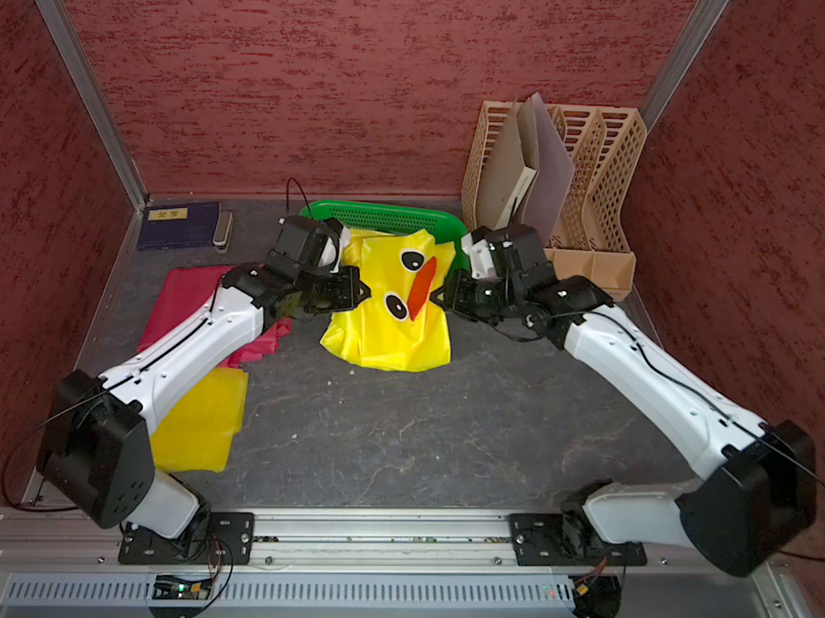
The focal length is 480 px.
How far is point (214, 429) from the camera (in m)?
0.854
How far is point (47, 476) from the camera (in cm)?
45.2
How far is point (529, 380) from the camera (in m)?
0.926
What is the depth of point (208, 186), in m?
1.248
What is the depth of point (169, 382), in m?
0.467
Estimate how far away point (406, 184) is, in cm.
123.5
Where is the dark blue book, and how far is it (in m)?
(189, 226), 1.151 m
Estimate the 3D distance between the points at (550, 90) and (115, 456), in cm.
101.9
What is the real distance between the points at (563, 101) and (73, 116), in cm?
103.7
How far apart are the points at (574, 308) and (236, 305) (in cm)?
38.9
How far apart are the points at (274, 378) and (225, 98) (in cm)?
60.0
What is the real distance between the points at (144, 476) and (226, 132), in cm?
81.6
